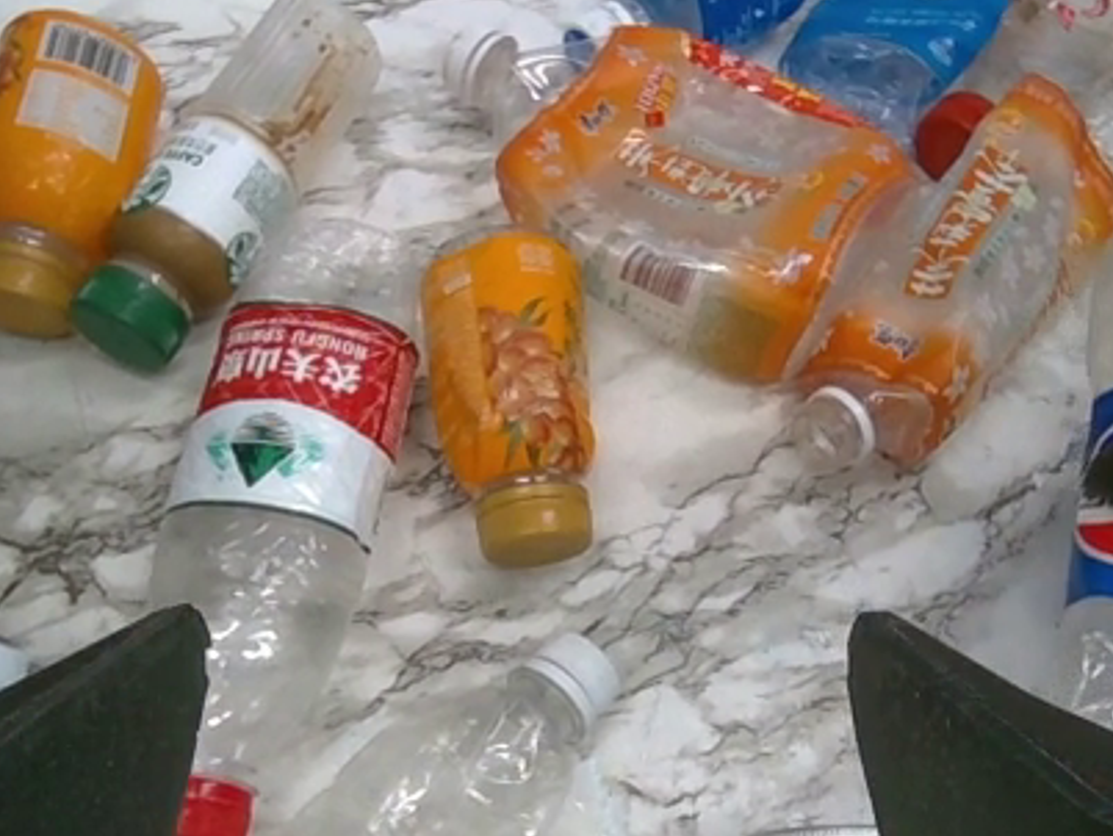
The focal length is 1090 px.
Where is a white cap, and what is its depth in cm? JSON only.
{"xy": [568, 660], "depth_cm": 35.8}
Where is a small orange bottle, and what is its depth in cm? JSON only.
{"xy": [76, 92], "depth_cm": 40.3}
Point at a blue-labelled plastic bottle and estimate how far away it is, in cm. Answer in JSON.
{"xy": [892, 37], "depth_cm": 48.1}
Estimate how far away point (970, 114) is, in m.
0.47
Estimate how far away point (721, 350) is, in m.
0.42
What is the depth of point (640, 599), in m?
0.40
